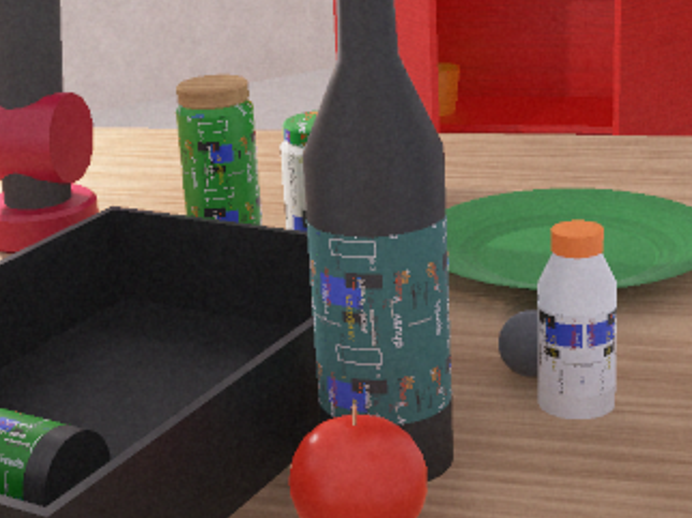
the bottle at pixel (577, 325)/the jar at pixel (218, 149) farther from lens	The jar
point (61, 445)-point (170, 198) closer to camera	Point (61, 445)
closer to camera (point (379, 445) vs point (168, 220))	Point (379, 445)
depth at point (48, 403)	35.6 inches
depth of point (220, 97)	41.8 inches
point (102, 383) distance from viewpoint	36.5 inches
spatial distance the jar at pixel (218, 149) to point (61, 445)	15.5 inches
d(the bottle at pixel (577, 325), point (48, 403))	13.5 inches
